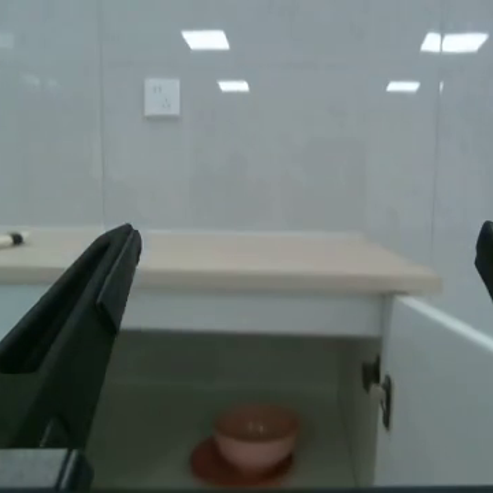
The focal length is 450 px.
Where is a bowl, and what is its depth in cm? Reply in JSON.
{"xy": [258, 426], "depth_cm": 76.3}
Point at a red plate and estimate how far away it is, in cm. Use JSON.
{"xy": [215, 471], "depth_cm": 69.1}
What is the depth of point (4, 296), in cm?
49.9
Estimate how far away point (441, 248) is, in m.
1.064
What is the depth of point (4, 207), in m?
1.130
